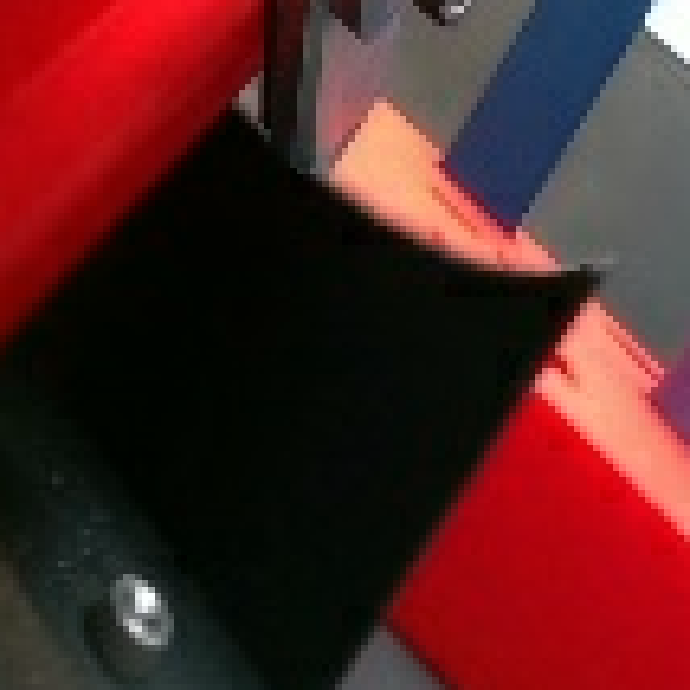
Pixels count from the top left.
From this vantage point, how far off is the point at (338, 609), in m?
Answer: 0.155 metres
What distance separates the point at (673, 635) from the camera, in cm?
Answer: 21.9 centimetres
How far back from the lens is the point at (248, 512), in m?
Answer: 0.158 metres
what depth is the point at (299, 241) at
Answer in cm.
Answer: 15.3 centimetres
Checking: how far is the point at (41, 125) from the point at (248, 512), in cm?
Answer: 6.8 centimetres
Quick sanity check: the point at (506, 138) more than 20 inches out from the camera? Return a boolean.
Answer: false
